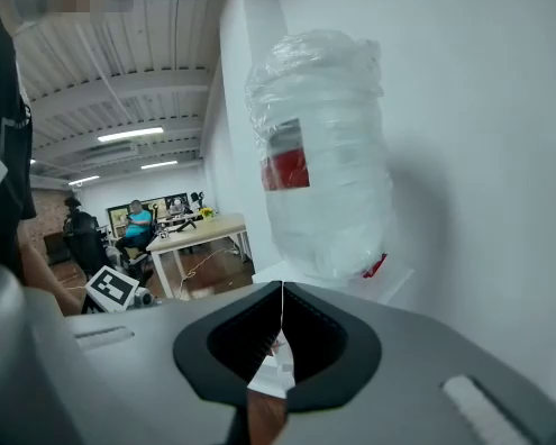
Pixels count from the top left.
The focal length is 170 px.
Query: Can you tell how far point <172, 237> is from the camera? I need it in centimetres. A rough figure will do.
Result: roughly 136 centimetres
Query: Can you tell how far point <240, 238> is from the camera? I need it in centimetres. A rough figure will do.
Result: roughly 227 centimetres
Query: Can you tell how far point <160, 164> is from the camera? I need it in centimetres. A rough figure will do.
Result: roughly 392 centimetres
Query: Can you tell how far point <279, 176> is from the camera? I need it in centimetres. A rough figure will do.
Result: roughly 26 centimetres
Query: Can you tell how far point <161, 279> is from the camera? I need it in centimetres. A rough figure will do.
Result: roughly 125 centimetres
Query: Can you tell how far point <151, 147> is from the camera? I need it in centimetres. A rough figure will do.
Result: roughly 360 centimetres
